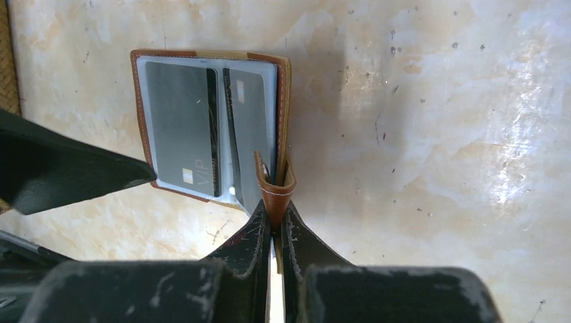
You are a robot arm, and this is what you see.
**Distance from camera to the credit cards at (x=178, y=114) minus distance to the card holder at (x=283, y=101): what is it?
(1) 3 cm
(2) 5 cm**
(2)

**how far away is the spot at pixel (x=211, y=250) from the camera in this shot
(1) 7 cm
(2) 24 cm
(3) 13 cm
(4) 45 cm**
(2)

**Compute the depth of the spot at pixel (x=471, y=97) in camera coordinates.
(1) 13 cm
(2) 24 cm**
(1)

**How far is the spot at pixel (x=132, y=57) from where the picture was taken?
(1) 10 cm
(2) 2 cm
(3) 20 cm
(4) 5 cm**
(3)

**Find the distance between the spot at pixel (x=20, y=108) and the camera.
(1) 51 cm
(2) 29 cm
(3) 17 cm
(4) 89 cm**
(2)

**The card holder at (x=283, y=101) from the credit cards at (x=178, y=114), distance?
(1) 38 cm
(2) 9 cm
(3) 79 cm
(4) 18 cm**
(2)

